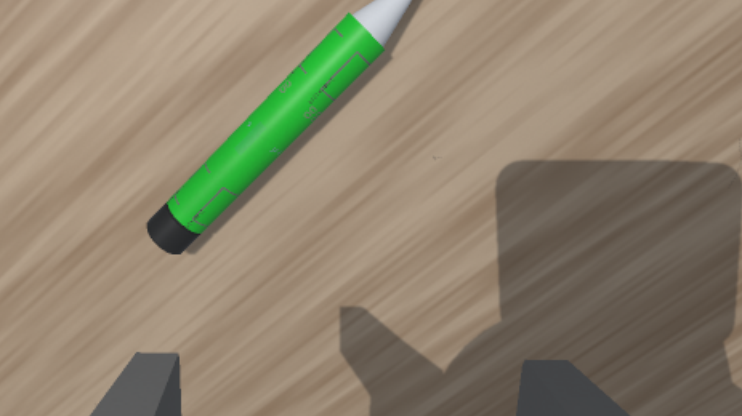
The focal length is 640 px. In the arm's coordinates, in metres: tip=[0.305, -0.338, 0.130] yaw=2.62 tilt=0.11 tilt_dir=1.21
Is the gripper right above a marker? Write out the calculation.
Marker: pixel (281, 119)
Going straight down, the gripper lands at: (314, 176)
Gap right in the image ≈ -0.011 m
Gap up in the image ≈ 0.023 m
Image right, in the arm's axes = (cos(yaw), sin(yaw)) = (cos(2.62), sin(2.62)) = (-0.867, 0.498)
Image up, in the arm's axes = (-sin(yaw), cos(yaw)) = (-0.498, -0.867)
Move = gap right · image right + gap up · image up = -0.011 · (-0.867, 0.498) + 0.023 · (-0.498, -0.867) = (-0.002, -0.025) m
New position = tip + move = (0.305, -0.338) + (-0.002, -0.025) = (0.303, -0.363) m
Length of the move = √((-0.002)² + (-0.025)²) = 0.025 m
Lined up (within 0.02 m)? 0.025 ≥ 0.02, so no
